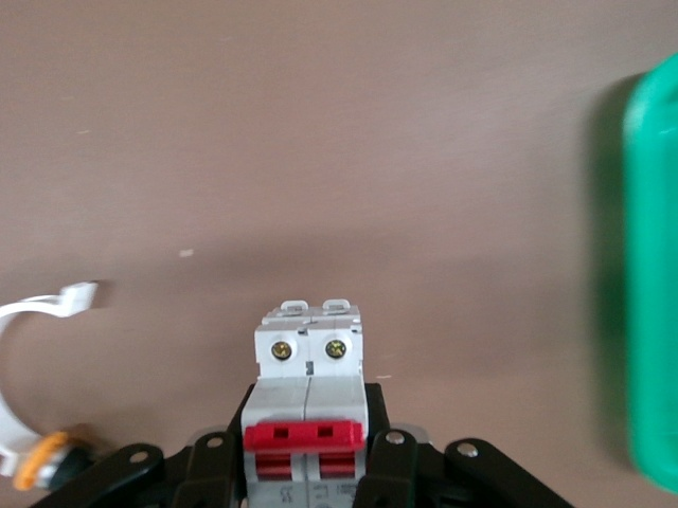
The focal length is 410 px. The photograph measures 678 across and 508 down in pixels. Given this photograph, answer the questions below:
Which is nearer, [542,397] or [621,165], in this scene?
[621,165]

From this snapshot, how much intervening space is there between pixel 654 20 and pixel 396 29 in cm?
15.0

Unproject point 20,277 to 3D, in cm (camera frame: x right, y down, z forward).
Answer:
(-22.7, 1.6, 28.7)

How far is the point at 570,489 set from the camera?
285 mm

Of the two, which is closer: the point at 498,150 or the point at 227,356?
the point at 498,150

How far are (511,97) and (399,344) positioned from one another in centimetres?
17.3

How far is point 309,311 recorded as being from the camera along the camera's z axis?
16.3 cm

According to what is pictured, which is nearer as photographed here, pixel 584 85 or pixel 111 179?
pixel 584 85

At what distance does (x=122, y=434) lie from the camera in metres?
0.300

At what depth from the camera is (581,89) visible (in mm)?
247

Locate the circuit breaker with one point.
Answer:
(308,407)

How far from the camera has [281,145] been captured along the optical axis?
264mm

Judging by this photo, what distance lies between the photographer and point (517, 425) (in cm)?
28.1

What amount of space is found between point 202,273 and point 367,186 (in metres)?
0.125

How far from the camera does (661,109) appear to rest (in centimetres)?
23.0

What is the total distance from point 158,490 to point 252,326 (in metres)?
0.180

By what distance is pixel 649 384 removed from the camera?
25.0 cm

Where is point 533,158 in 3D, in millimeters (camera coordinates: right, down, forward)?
(120, -61, 255)
